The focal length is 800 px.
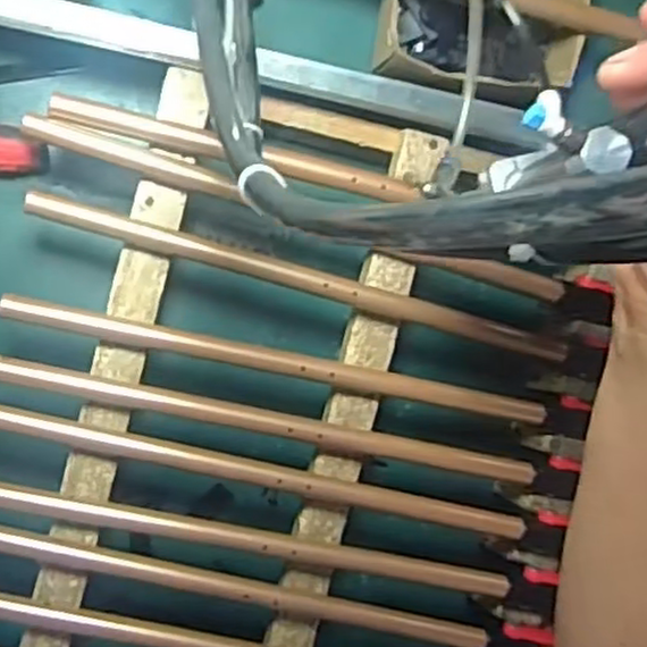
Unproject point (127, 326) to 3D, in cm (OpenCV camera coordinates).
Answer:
(-12.9, 0.2, 51.4)

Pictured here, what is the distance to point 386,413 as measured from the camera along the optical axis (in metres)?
0.614

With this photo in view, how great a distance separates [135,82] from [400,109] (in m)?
0.191

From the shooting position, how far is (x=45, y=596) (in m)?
0.510

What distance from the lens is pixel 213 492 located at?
59.1 centimetres

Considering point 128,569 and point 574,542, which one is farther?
point 128,569

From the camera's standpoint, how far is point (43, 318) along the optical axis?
0.498 m

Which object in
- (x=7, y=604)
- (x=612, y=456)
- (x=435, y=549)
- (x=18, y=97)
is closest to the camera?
(x=612, y=456)

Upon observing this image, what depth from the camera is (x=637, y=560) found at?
0.359m

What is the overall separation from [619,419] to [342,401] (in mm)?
235

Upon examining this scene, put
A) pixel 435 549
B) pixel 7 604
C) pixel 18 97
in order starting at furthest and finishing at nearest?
pixel 435 549
pixel 18 97
pixel 7 604

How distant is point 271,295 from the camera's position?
595mm

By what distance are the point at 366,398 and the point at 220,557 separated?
16.5 centimetres

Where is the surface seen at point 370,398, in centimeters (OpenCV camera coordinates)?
(3.1, 5.3, 55.9)

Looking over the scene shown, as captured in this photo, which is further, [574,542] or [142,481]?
[142,481]

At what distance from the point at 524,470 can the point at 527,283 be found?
0.128m

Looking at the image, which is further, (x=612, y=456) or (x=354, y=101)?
(x=354, y=101)

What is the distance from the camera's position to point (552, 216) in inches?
6.53

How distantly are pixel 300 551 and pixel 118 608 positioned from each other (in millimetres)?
131

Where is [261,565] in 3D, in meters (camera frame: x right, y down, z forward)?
(-0.046, 0.180, 0.587)

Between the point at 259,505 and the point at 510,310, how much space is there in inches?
9.29

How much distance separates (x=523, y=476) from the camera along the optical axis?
0.570 m

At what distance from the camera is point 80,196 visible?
561 millimetres
